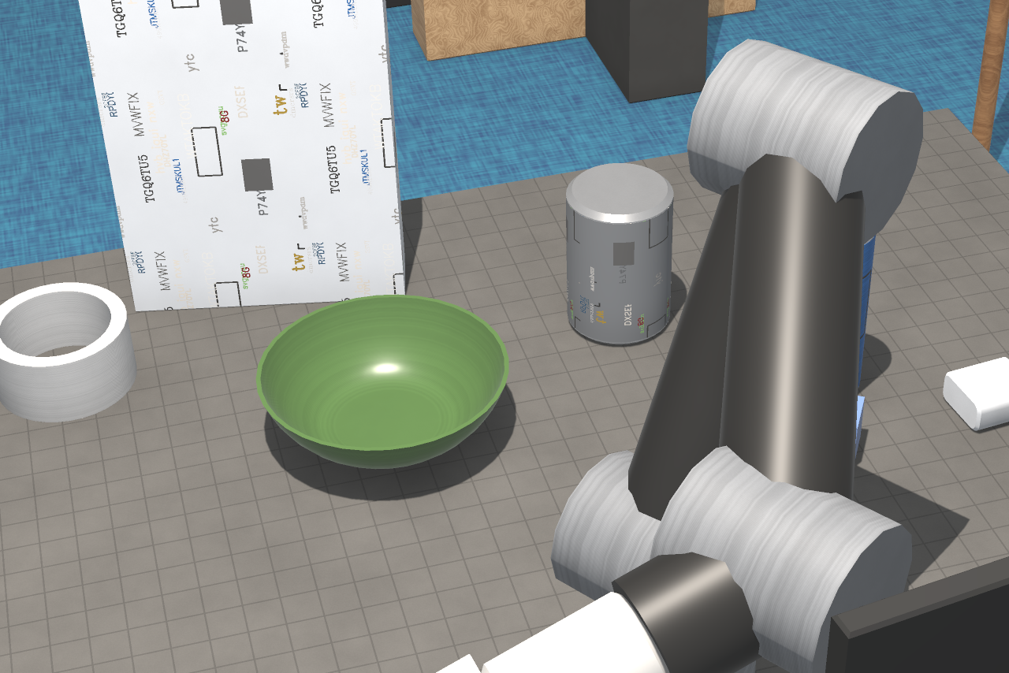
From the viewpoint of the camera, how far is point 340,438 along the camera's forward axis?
4.092 feet

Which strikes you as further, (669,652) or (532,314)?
(532,314)

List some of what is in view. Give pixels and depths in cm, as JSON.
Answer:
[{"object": "can", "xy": [619, 253], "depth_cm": 127.5}]

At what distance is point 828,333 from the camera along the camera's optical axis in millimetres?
870

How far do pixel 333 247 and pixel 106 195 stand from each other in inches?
59.43

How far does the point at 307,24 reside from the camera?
1241 millimetres

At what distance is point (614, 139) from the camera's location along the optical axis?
9.384 feet

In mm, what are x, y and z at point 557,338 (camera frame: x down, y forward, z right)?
(1, 1335, 38)

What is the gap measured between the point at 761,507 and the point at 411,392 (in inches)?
19.54

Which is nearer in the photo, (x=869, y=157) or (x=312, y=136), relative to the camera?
(x=869, y=157)

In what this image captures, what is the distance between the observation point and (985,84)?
2.607m

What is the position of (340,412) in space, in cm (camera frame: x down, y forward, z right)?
(5.2, 126.9, -11.1)

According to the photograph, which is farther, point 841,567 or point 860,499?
point 860,499

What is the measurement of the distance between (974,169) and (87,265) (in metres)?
0.701

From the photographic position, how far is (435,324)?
1294mm

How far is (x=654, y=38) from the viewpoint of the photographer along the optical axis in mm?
2884

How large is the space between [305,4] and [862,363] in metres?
0.453

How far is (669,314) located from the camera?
134.1 centimetres
